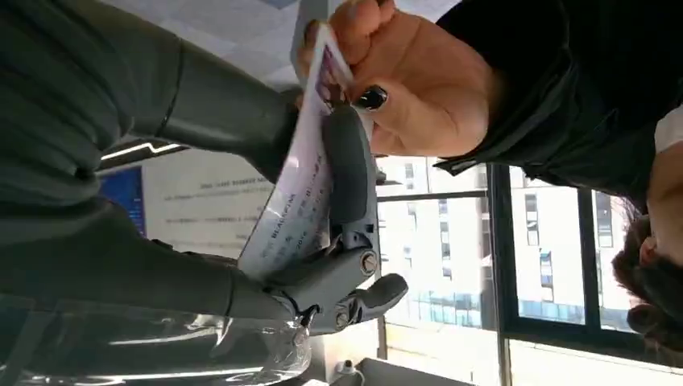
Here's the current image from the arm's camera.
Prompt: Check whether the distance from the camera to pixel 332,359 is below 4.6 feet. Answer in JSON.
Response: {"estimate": false}

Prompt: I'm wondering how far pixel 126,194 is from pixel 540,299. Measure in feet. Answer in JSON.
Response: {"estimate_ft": 18.8}

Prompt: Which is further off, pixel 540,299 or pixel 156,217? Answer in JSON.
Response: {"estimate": "pixel 156,217"}

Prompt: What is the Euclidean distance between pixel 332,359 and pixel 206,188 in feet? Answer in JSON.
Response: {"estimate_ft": 7.9}

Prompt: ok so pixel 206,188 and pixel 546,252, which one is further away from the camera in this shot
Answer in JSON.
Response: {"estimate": "pixel 206,188"}

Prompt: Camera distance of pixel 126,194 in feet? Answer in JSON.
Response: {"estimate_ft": 17.8}

